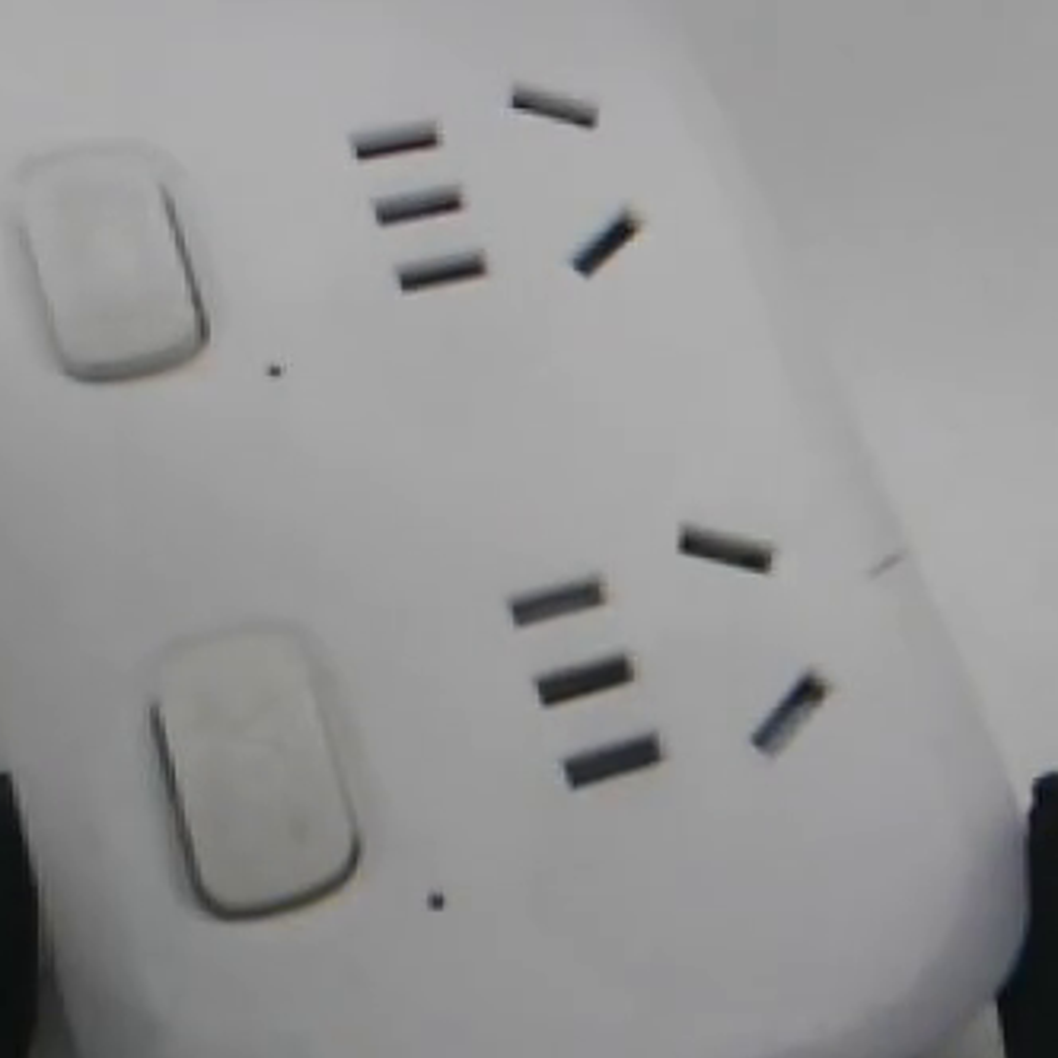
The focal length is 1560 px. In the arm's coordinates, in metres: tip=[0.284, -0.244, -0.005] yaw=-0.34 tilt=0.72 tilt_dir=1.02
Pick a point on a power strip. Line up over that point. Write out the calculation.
Power strip: pixel (517, 811)
Where the gripper would land: (538, 952)
Gap right in the picture: about -0.005 m
Gap up in the picture: about 0.007 m
Picture right, in the arm's axes = (cos(yaw), sin(yaw)) = (cos(-0.34), sin(-0.34)) = (0.943, -0.333)
Picture up, in the arm's axes = (-sin(yaw), cos(yaw)) = (0.333, 0.943)
Move = gap right * picture right + gap up * picture up = -0.005 * (0.943, -0.333) + 0.007 * (0.333, 0.943) = (-0.002, 0.008) m
New position = tip + move = (0.284, -0.244) + (-0.002, 0.008) = (0.282, -0.236) m
Length of the move = sqrt((-0.002)^2 + 0.008^2) = 0.008 m
Already lined up (within 0.02 m)? 0.008 < 0.02, so yes
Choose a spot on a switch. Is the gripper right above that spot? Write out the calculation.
Switch: pixel (262, 814)
Where the gripper would land: (538, 952)
Gap right in the picture: about -0.021 m
Gap up in the picture: about 0.006 m
Picture right, in the arm's axes = (cos(yaw), sin(yaw)) = (cos(-0.34), sin(-0.34)) = (0.943, -0.333)
Picture up, in the arm's axes = (-sin(yaw), cos(yaw)) = (0.333, 0.943)
Move = gap right * picture right + gap up * picture up = -0.021 * (0.943, -0.333) + 0.006 * (0.333, 0.943) = (-0.018, 0.013) m
New position = tip + move = (0.284, -0.244) + (-0.018, 0.013) = (0.266, -0.231) m
Length of the move = sqrt((-0.018)^2 + 0.013^2) = 0.022 m
Lined up (within 0.02 m)? 0.022 >= 0.02, so no
